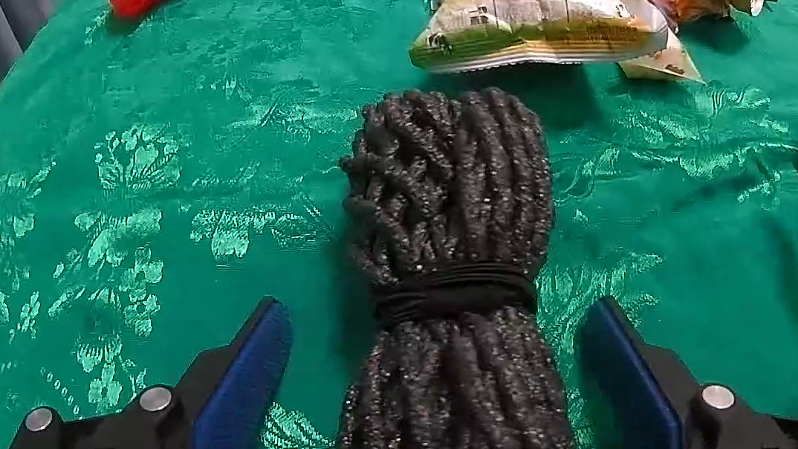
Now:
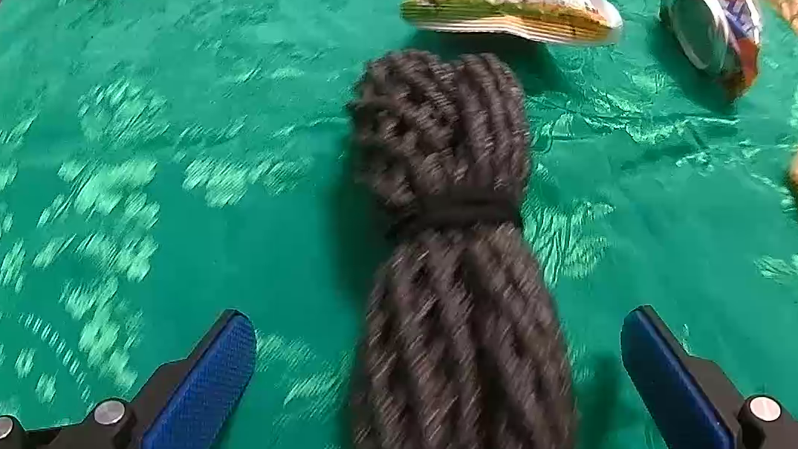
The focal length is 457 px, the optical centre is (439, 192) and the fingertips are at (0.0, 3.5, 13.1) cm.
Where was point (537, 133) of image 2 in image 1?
[577, 173]
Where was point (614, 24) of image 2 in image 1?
[656, 28]
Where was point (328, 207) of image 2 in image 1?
[333, 265]
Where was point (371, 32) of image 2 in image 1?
[394, 63]
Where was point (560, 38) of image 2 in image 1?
[596, 55]
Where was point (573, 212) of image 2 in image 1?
[614, 266]
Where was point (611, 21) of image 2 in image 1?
[651, 25]
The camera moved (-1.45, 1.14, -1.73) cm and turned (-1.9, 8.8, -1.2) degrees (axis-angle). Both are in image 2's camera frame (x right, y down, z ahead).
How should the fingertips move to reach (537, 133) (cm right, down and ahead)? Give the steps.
Same point in image 1: (577, 173)
Lens distortion: small
Corrected for the turn = (577, 173) rotated by (1.9, -8.8, 1.2) degrees = (504, 161)
Disparity in x = 504 - 537 = -33 px
Pixels from centre = 504 - 439 = 65 px
Depth = (focal length · move right - pixels from centre · move ahead) / disparity = (457 · (-1.45) - 65 · (-1.73)) / (-33) = (-662.65 - (-112.45)) / (-33) = -550.2 / (-33) = 16.7 cm
Right of the camera = (x - centre x) · depth / focal length = (537 - 439) · 16.7 / 457 = 3.6 cm
Down from the camera = (y - centre y) · depth / focal length = (133 - 192) · 16.7 / 457 = -2.2 cm
Offset = (right, down, depth) - fingertips = (3.6, -2.2, 16.7) - (0.0, 3.5, 13.1) = (3.6, -5.7, 3.6) cm
Is that point where the fingertips would close? no
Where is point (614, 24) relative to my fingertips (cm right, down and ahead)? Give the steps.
Same point in image 1: (656, 28)
Lens distortion: too large to triangulate
Depth by eye ≈ 17.1 cm
Right of the camera ≈ 7.3 cm
Down from the camera ≈ -7.0 cm
Offset = (right, down, depth) - fingertips = (7.3, -7.0, 17.1) - (0.0, 3.5, 13.1) = (7.3, -10.5, 4.0) cm
Is that point where the fingertips would close? no
